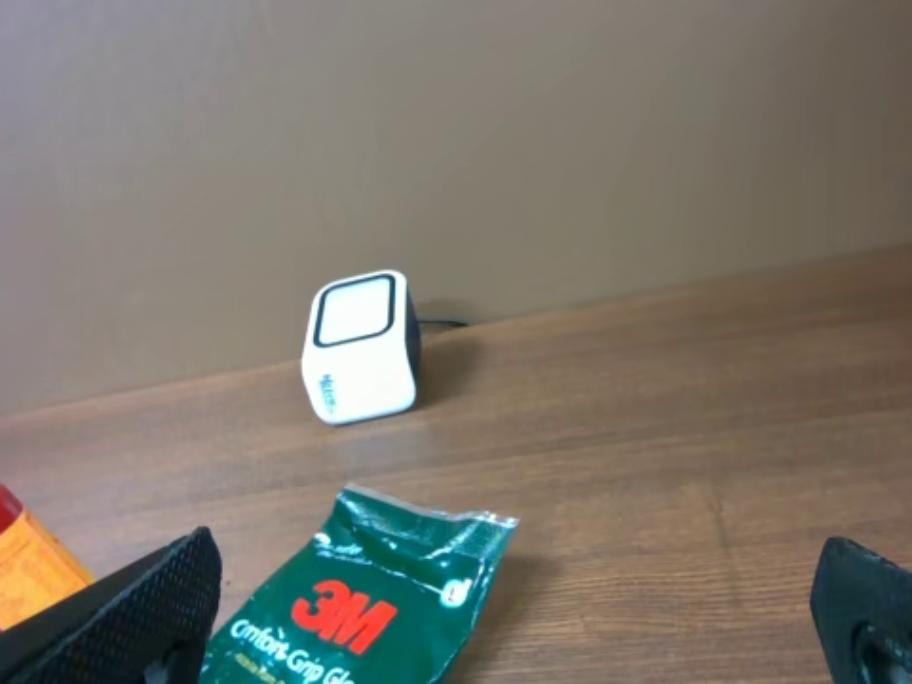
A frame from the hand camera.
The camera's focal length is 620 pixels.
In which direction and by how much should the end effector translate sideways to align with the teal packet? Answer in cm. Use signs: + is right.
-8.0
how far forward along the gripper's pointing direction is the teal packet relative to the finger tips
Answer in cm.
15.0
